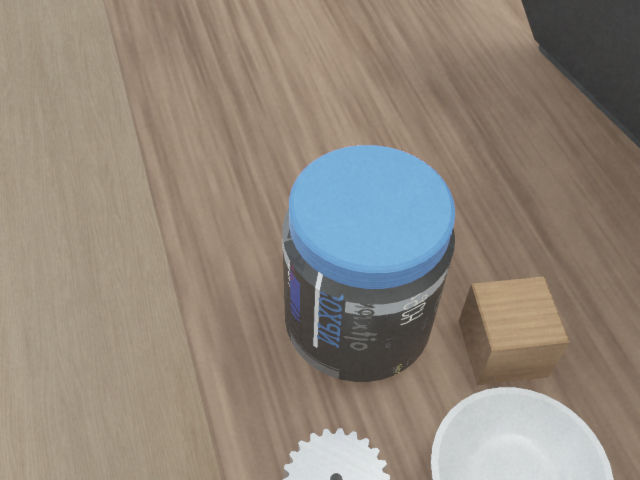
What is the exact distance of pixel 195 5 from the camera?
0.536 meters

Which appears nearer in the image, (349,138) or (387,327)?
(387,327)

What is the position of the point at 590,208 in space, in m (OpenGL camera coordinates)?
(0.158, 0.018, -0.426)

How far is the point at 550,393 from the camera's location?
355mm

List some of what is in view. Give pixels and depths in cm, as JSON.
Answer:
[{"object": "jar", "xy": [365, 260], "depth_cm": 28.3}]

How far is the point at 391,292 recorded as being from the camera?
0.295 metres

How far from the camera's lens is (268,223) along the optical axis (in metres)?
0.414

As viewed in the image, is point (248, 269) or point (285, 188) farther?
point (285, 188)

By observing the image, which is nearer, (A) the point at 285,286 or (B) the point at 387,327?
(B) the point at 387,327

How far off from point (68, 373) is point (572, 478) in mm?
849

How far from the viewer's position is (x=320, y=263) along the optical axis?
0.289 metres

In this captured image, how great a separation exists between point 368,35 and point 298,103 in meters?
0.086

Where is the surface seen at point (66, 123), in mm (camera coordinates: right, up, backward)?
(-460, 211, -1328)

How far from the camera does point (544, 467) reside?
328 mm

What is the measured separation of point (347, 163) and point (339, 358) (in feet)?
0.293

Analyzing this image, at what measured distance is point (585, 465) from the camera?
32.1 centimetres

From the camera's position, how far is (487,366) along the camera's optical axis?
0.340 m
